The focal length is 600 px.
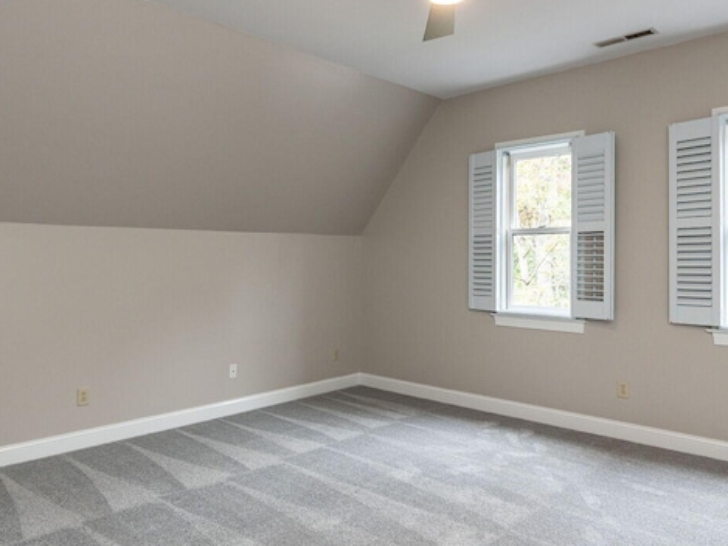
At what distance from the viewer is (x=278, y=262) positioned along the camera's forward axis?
529cm

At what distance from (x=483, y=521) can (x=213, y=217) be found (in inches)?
117

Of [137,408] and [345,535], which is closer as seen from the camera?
[345,535]

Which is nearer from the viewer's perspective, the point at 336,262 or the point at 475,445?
the point at 475,445

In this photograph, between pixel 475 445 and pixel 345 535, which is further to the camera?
pixel 475 445

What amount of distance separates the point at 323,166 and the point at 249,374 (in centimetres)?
185

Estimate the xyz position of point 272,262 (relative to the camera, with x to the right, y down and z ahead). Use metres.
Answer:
(-0.80, -0.09, 5.24)

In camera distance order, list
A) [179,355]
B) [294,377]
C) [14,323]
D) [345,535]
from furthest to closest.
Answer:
[294,377]
[179,355]
[14,323]
[345,535]

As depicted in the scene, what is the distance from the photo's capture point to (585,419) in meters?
4.41

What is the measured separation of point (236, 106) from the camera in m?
4.04

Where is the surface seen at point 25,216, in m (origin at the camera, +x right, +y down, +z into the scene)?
(-2.14, -0.36, 3.75)

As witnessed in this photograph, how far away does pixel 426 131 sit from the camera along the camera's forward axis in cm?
539

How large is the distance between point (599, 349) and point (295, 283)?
2581 millimetres

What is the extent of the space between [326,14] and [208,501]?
2.74 metres

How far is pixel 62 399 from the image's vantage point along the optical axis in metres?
3.96

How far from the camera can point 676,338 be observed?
3993 mm

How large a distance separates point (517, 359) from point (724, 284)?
157cm

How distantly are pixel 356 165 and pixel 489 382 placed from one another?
2.15m

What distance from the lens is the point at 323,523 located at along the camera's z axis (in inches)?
115

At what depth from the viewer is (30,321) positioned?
3.81m

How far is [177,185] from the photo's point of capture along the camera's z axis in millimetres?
4272

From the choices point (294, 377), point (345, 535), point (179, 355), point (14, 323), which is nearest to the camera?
point (345, 535)

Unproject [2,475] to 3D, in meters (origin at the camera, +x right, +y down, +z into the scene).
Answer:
(-2.11, 1.18, 3.50)
